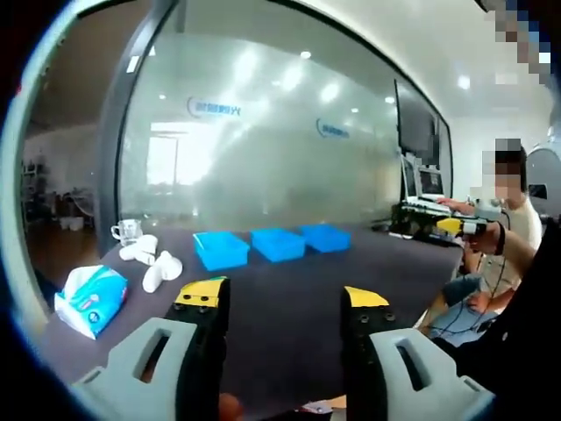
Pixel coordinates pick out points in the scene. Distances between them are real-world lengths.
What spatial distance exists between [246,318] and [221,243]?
13.18 inches

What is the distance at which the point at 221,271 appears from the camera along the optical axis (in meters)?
0.408

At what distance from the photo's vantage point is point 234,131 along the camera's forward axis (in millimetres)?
733

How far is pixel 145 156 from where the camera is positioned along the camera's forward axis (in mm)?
581

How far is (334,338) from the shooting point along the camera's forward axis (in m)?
0.203

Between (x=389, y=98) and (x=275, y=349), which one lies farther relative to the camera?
(x=389, y=98)

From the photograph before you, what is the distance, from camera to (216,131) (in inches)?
27.57

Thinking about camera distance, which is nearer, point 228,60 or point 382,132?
point 228,60

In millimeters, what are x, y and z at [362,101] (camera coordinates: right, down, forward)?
(524, -705, 1058)

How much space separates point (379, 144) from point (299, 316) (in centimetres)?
127.3

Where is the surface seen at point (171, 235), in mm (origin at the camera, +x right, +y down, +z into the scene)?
(-466, 127, 646)

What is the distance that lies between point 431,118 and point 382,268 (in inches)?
45.65

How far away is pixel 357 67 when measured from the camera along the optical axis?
40.48 inches

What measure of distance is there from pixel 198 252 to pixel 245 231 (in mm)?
366

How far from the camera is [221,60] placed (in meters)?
0.648

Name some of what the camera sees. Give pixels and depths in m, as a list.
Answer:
- dark table [298, 307]: 0.287 m

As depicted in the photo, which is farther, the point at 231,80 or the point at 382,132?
the point at 382,132

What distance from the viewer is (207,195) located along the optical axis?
2.356 feet
